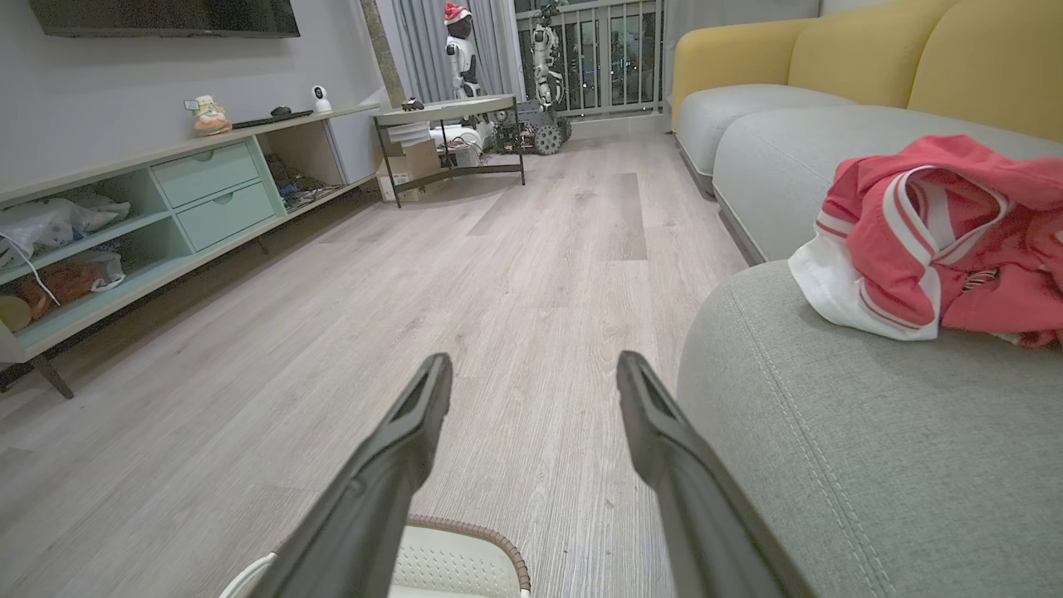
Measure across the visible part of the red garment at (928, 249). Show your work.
Actual size ≈ 14.7 cm
Edges: (924, 338), (934, 136)
Size in pixels = √((934 − 924)² + (338 − 136)²) = 202 px
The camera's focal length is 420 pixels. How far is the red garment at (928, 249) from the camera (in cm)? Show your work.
Depth = focal length × actual size ÷ size in pixels = 420 × 14.7 ÷ 202 = 30.6 cm
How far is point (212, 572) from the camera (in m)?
0.610
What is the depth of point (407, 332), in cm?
115.2
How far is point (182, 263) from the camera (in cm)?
137.0
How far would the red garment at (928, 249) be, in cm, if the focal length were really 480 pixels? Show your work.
Depth = focal length × actual size ÷ size in pixels = 480 × 14.7 ÷ 202 = 34.9 cm
